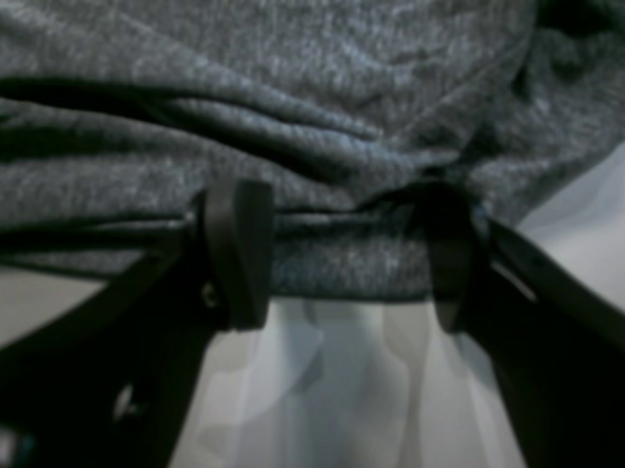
[request] How far is point (250, 317) from where the picture was taken? No need to be exact. Use a full sentence.
[reply] From the viewpoint of this photo, point (250, 317) is 9 centimeters away.
[request] From this vantage point, how far off is point (213, 407)? No need to be exact. Use a full sentence.
[reply] In camera coordinates, point (213, 407) has a depth of 13 centimeters.
[request] Give the depth of point (196, 344) relative to the camera. No need to be exact. Use a full sentence.
[reply] Point (196, 344) has a depth from the camera of 8 centimeters.
[request] Where along the depth axis is point (239, 289), counting from the camera? No need to be exact. Use a full sentence.
[reply] The depth of point (239, 289) is 9 centimeters.
[request] So how far is point (196, 344) from point (172, 143)? No need to be exact. Use a full sentence.
[reply] The direct distance between point (196, 344) and point (172, 143) works out to 8 centimeters.
[request] How far into the scene is point (405, 208), counting from the camera? No need to be exact. Use a full sentence.
[reply] Point (405, 208) appears at a camera distance of 11 centimeters.
